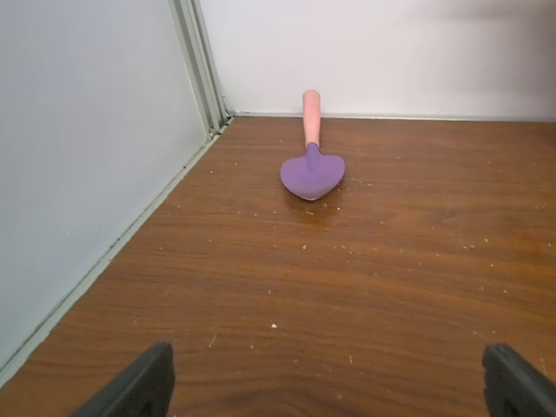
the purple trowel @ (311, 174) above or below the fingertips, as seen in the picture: above
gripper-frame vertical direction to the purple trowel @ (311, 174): down
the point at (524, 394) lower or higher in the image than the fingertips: lower
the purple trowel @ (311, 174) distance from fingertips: 0.26 m
